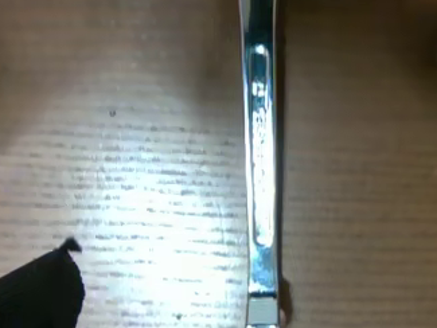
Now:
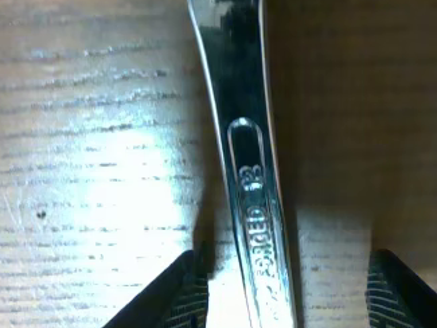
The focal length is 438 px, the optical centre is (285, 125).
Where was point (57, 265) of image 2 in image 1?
[115, 153]
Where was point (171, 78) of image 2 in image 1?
[213, 27]
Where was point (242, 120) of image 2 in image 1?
[259, 46]
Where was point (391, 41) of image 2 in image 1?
[349, 16]
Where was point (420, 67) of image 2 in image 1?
[366, 34]
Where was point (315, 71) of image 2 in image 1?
[302, 31]
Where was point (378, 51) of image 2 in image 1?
[341, 22]
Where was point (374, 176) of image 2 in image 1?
[334, 104]
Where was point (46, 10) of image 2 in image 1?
out of view
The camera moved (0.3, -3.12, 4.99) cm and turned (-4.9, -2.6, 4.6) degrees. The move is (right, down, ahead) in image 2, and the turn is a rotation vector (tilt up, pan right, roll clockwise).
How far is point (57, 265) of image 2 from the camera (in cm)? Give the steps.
In image 1: (115, 153)
Lens distortion: small
With the camera's turn undone = (115, 153) rotated by (4.9, 2.6, -4.6) degrees = (139, 128)
Parallax in y = 128 - 265 = -137 px
Pixels from centre = 128 - 125 = 3 px
Depth = (focal length * move down - pixels from centre * move ahead) / parallax = (438 * (-3.12) - 3 * 4.99) / (-137) = (-1366.56 - 14.97) / (-137) = -1381.53 / (-137) = 10.1 cm
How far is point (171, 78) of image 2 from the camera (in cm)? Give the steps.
In image 1: (213, 27)
Lens distortion: small
With the camera's turn undone = (213, 27) rotated by (4.9, 2.6, -4.6) degrees = (223, -7)
Parallax in y = -7 - 78 = -85 px
Pixels from centre = -7 - 125 = -132 px
Depth = (focal length * move down - pixels from centre * move ahead) / parallax = (438 * (-3.12) - (-132) * 4.99) / (-85) = (-1366.56 - (-658.68)) / (-85) = -707.88 / (-85) = 8.3 cm
